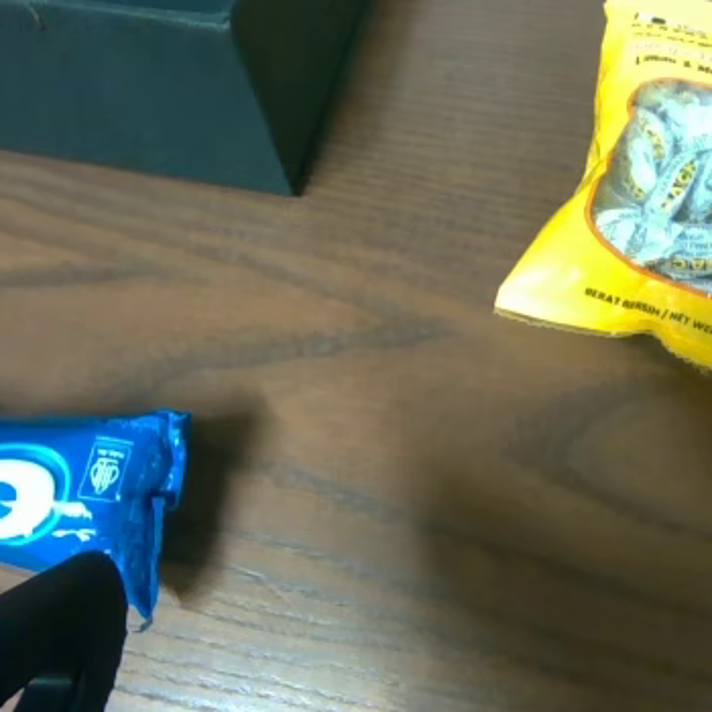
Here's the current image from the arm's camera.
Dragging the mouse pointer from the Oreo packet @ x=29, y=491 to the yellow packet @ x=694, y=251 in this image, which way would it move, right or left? right
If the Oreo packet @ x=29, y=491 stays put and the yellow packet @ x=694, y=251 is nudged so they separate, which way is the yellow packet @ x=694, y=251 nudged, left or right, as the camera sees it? right
